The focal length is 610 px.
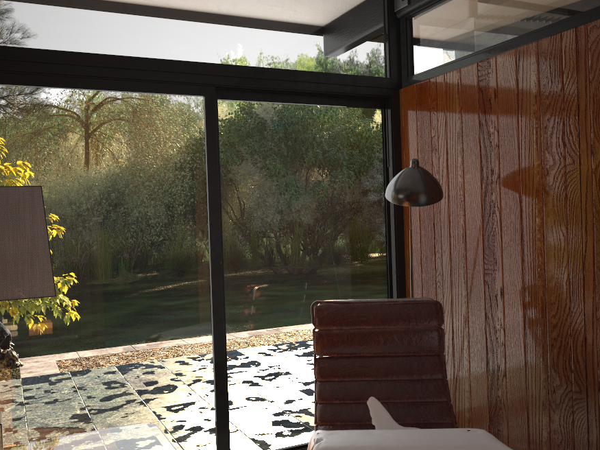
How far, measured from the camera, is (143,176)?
280cm

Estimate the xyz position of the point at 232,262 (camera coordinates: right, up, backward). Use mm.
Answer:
(-337, -187, -3042)

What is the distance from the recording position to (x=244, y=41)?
119 inches

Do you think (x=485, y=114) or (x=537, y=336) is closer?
(x=537, y=336)

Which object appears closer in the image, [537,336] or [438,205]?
[537,336]

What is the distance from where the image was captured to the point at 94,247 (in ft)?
8.88

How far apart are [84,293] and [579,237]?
6.85 feet

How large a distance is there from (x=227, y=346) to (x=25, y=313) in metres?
0.95

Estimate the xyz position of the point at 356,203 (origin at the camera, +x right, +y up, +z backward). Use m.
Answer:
(0.31, 0.12, -3.36)

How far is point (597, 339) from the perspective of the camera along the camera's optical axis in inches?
92.0

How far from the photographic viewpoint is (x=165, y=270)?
2.85m

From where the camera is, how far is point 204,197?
9.63 feet

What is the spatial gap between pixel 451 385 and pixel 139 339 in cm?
157

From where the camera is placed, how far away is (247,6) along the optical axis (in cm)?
304

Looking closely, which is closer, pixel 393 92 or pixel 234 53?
pixel 234 53

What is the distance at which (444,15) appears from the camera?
311cm

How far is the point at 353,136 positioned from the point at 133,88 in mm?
1213

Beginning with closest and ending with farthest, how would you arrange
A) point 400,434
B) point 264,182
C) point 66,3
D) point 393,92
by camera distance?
1. point 400,434
2. point 66,3
3. point 264,182
4. point 393,92

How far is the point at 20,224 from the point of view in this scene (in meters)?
1.47

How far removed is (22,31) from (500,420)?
273cm

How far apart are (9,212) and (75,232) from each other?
1243 mm

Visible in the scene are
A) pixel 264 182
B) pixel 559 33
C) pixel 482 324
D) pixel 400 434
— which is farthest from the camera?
pixel 264 182

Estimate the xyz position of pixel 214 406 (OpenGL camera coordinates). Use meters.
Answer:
(-0.42, -0.88, -2.95)
